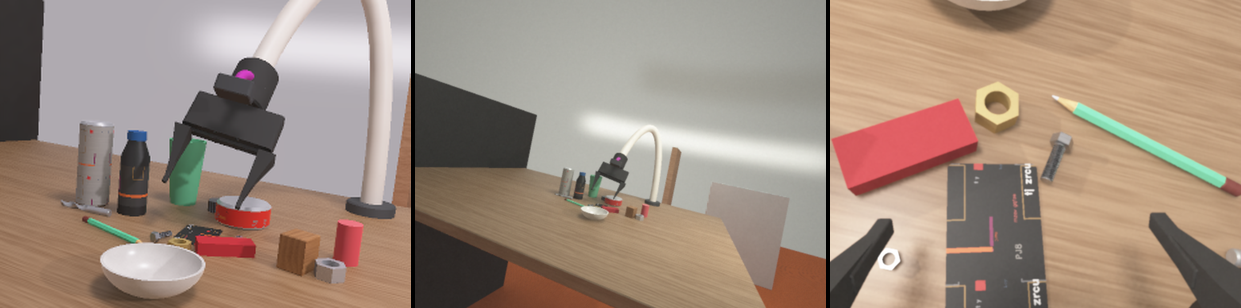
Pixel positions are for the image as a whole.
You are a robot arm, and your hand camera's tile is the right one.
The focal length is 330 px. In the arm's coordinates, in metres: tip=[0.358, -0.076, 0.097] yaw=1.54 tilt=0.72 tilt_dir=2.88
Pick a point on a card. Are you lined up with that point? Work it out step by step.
Card: at (994, 245)
Spot straight below the gripper: (1001, 239)
Gap right in the image ≈ -0.004 m
Gap up in the image ≈ -0.003 m
Image right, in the arm's axes = (cos(yaw), sin(yaw)) = (cos(1.54), sin(1.54)) = (0.031, 1.000)
Image up, in the arm's axes = (-sin(yaw), cos(yaw)) = (-1.000, 0.031)
Move = gap right × image right + gap up × image up = -0.004 × (0.031, 1.000) + (-0.003) × (-1.000, 0.031) = (0.003, -0.004) m
Target = tip + move = (0.358, -0.076) + (0.003, -0.004) = (0.361, -0.080) m
Distance to move = √(0.003² + (-0.004)²) = 0.005 m
Lined up (within 0.02 m)? 0.005 < 0.02, so yes
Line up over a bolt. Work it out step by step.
Bolt: at (1053, 159)
Spot straight below the gripper: (1001, 239)
Gap right in the image ≈ 0.031 m
Gap up in the image ≈ 0.045 m
Image right, in the arm's axes = (cos(yaw), sin(yaw)) = (cos(1.54), sin(1.54)) = (0.031, 1.000)
Image up, in the arm's axes = (-sin(yaw), cos(yaw)) = (-1.000, 0.031)
Move = gap right × image right + gap up × image up = 0.031 × (0.031, 1.000) + 0.045 × (-1.000, 0.031) = (-0.044, 0.032) m
Target = tip + move = (0.358, -0.076) + (-0.044, 0.032) = (0.314, -0.044) m
Distance to move = √((-0.044)² + 0.032²) = 0.054 m
Already lined up (within 0.02 m)? 0.054 ≥ 0.02, so no
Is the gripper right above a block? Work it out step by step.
Block: at (904, 146)
Spot straight below the gripper: (1001, 239)
Gap right in the image ≈ -0.054 m
Gap up in the image ≈ 0.047 m
Image right, in the arm's axes = (cos(yaw), sin(yaw)) = (cos(1.54), sin(1.54)) = (0.031, 1.000)
Image up, in the arm's axes = (-sin(yaw), cos(yaw)) = (-1.000, 0.031)
Move = gap right × image right + gap up × image up = -0.054 × (0.031, 1.000) + 0.047 × (-1.000, 0.031) = (-0.049, -0.053) m
Target = tip + move = (0.358, -0.076) + (-0.049, -0.053) = (0.309, -0.129) m
Distance to move = √((-0.049)² + (-0.053)²) = 0.072 m
Lined up (within 0.02 m)? 0.072 ≥ 0.02, so no
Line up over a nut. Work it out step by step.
Nut: at (884, 254)
Spot straight below the gripper: (1001, 239)
Gap right in the image ≈ -0.061 m
Gap up in the image ≈ -0.008 m
Image right, in the arm's axes = (cos(yaw), sin(yaw)) = (cos(1.54), sin(1.54)) = (0.031, 1.000)
Image up, in the arm's axes = (-sin(yaw), cos(yaw)) = (-1.000, 0.031)
Move = gap right × image right + gap up × image up = -0.061 × (0.031, 1.000) + (-0.008) × (-1.000, 0.031) = (0.006, -0.061) m
Target = tip + move = (0.358, -0.076) + (0.006, -0.061) = (0.364, -0.137) m
Distance to move = √(0.006² + (-0.061)²) = 0.061 m
Already lined up (within 0.02 m)? 0.061 ≥ 0.02, so no
